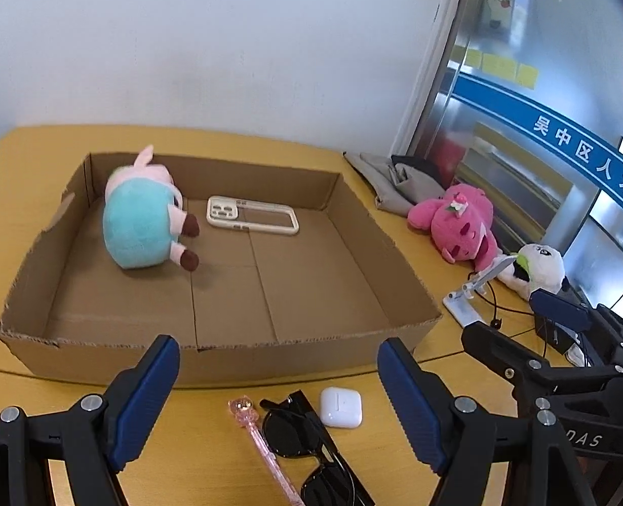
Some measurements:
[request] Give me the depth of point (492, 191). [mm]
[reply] 830mm.
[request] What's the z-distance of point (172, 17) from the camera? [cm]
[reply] 57.7cm.
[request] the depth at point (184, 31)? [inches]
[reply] 24.2in.
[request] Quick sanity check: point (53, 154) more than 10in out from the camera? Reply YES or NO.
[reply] YES.
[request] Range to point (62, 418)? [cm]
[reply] 5.4cm.
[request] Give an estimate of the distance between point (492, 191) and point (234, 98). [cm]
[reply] 81.2cm.
